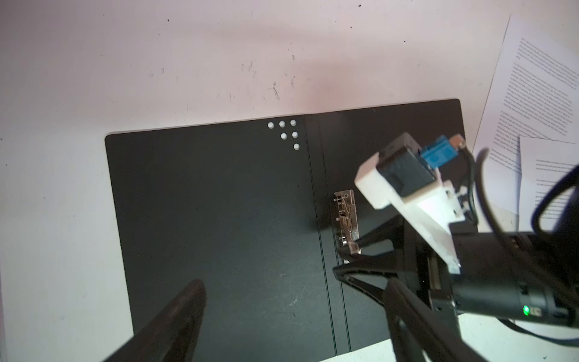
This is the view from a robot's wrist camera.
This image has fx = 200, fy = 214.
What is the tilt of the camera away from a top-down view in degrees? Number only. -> 10
